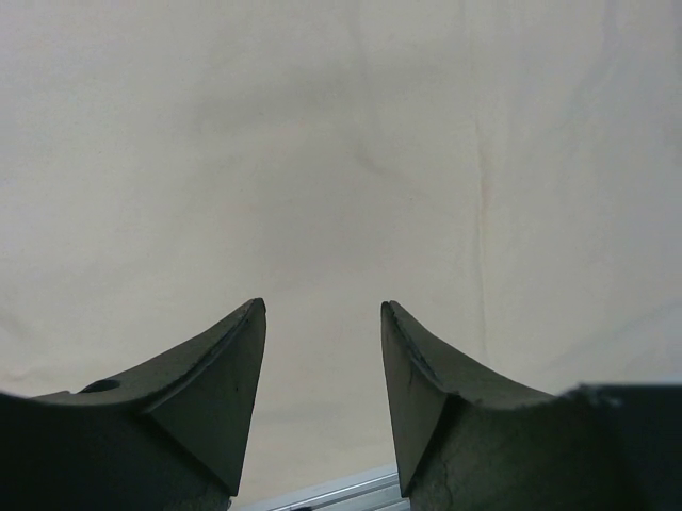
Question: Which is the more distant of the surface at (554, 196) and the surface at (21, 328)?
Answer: The surface at (554, 196).

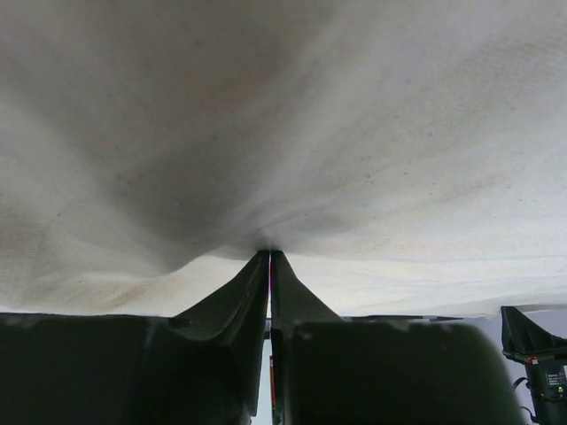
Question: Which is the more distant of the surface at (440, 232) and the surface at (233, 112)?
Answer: The surface at (440, 232).

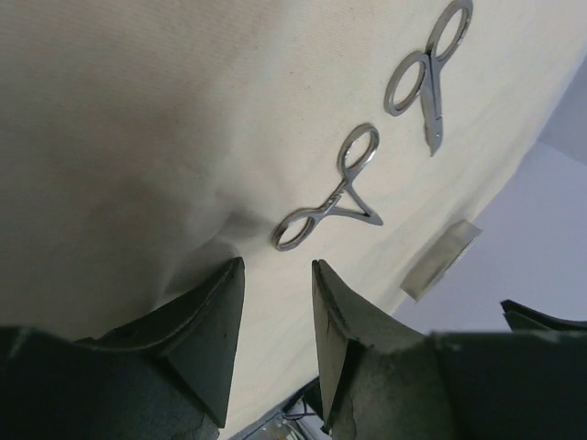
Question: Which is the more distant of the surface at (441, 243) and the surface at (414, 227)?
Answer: The surface at (441, 243).

